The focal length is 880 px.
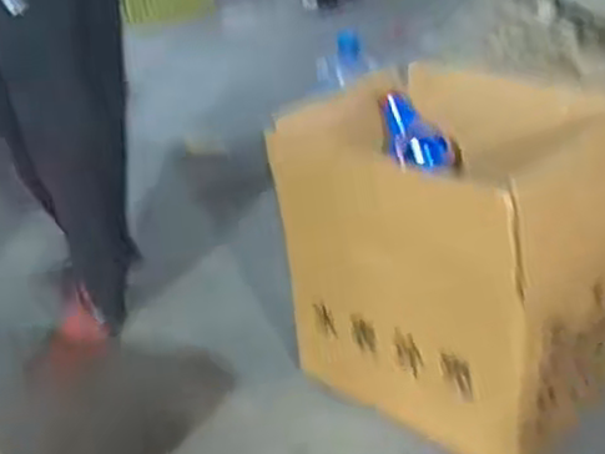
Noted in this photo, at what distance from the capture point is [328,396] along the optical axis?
1.34 meters

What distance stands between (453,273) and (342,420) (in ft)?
0.95

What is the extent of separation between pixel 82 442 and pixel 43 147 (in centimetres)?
47.4

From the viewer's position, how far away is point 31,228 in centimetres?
251.2

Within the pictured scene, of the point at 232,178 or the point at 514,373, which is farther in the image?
the point at 232,178

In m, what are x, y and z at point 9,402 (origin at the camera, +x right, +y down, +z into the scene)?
(-0.867, 0.519, 2.577)

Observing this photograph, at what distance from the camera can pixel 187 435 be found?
1331 millimetres

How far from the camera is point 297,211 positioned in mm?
1316

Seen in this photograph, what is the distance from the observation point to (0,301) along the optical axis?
2.56 metres

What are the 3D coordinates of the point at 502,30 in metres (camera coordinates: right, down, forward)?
(0.390, -0.385, 1.750)

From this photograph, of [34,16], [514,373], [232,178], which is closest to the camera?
[514,373]

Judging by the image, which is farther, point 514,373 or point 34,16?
point 34,16

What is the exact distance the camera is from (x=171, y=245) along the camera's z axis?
2.13m

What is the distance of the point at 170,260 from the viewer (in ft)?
6.88

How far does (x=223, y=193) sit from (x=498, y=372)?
1092 mm

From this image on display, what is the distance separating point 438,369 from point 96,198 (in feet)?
2.12

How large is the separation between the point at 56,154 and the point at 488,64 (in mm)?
897

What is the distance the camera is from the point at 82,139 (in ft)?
4.64

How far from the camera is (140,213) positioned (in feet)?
7.30

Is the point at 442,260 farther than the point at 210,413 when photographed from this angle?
No

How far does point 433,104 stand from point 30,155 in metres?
0.67

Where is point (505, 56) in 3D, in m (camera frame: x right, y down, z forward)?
(0.401, -0.336, 1.764)

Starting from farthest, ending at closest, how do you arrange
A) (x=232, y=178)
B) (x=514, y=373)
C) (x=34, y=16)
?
1. (x=232, y=178)
2. (x=34, y=16)
3. (x=514, y=373)
